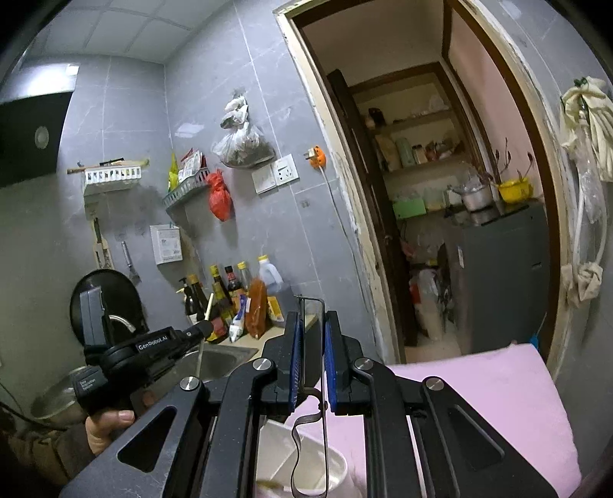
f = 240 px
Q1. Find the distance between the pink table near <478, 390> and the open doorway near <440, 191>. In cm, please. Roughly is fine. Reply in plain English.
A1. In the real scene, the pink table near <478, 390> and the open doorway near <440, 191> are separated by 175 cm, point to point.

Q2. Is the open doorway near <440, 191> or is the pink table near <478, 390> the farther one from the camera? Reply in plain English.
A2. Comparing the pink table near <478, 390> and the open doorway near <440, 191>, the more distant object is the open doorway.

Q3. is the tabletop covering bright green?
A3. no, the tabletop covering is pale pink.

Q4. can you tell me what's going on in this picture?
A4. it's a tiled kitchen seen past black gripper jaws, with bottles by a sink, a pink-covered table, a doorway to some shelves, and a hand holding another black device on the left.

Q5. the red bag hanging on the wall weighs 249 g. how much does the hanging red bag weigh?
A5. 249 g

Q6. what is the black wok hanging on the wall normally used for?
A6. it's normally used for frying or stir-frying food.

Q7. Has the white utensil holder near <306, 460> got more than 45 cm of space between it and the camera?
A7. no

